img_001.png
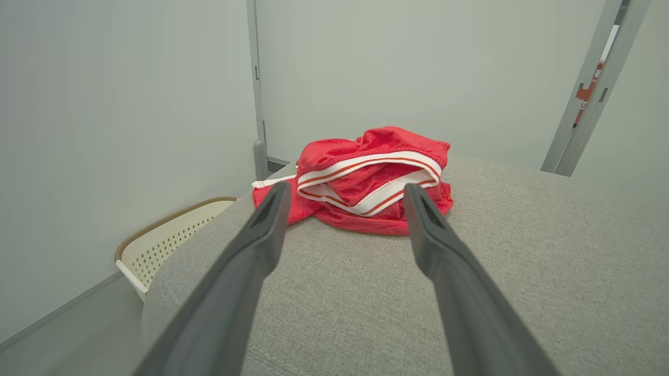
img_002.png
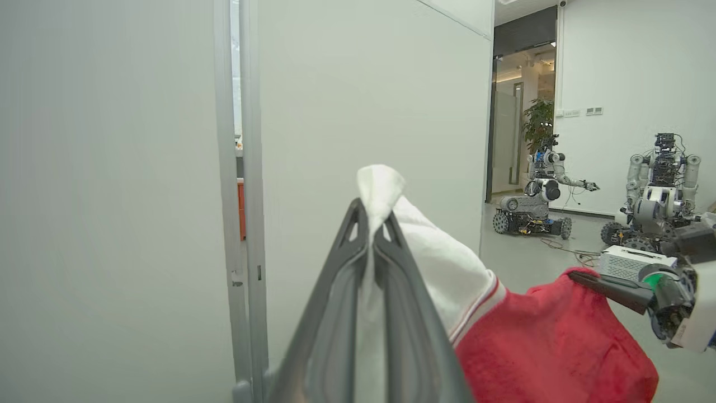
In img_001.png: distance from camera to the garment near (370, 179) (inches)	12
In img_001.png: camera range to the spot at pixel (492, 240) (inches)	12
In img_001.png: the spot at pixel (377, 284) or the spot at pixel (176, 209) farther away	spot at pixel (176, 209)
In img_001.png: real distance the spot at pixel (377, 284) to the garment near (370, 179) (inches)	4
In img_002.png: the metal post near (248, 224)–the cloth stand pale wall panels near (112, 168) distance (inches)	10
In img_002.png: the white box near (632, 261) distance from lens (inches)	61
